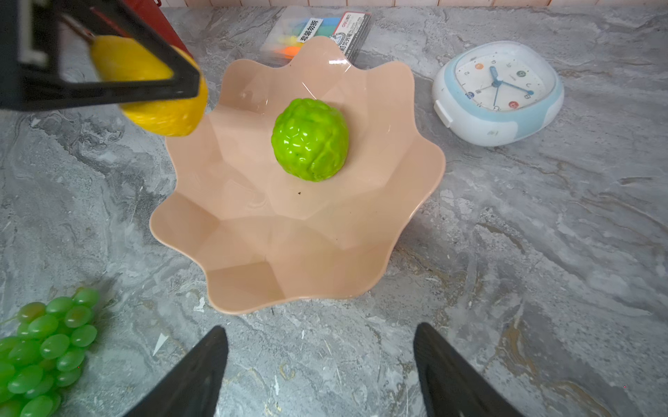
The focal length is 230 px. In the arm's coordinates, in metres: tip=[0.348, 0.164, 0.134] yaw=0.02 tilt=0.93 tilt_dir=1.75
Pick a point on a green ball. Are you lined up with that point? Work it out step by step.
Green ball: pixel (309, 136)
Spot straight below the gripper: (345, 328)
Error right in the image: about -0.014 m
Error up in the image: about 0.135 m
Image right, in the arm's axes = (cos(yaw), sin(yaw)) = (cos(0.02), sin(0.02)) = (1.000, 0.020)
Image up, in the arm's axes = (-sin(yaw), cos(yaw)) = (-0.020, 1.000)
Move = error right * image right + error up * image up = -0.014 * (1.000, 0.020) + 0.135 * (-0.020, 1.000) = (-0.017, 0.135) m
New position = tip + move = (0.348, 0.164) + (-0.017, 0.135) = (0.331, 0.299) m
Length of the move = sqrt((-0.017)^2 + 0.135^2) = 0.136 m
Lined up (within 0.02 m)? 0.136 >= 0.02, so no
